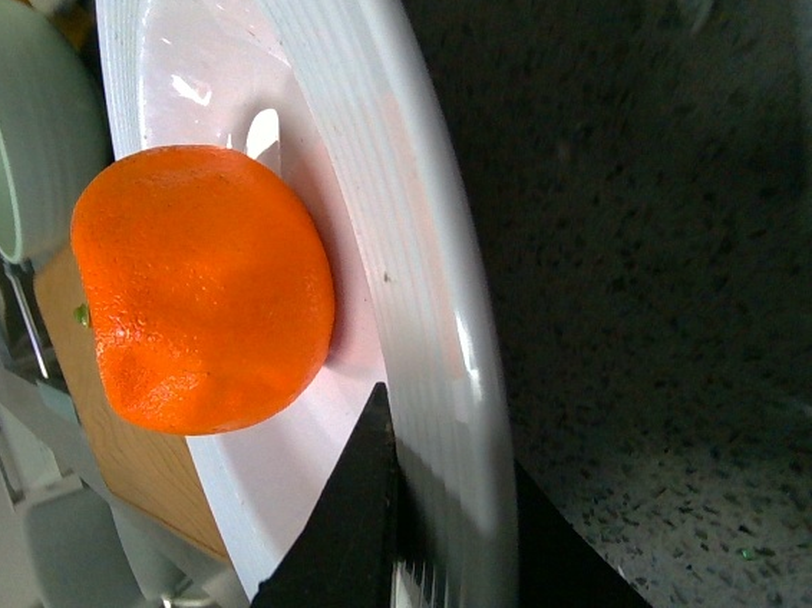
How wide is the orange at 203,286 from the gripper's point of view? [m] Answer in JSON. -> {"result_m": 0.056}
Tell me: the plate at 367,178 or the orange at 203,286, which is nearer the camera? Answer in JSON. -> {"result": "plate"}
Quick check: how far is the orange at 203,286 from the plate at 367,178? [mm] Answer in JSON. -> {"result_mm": 68}
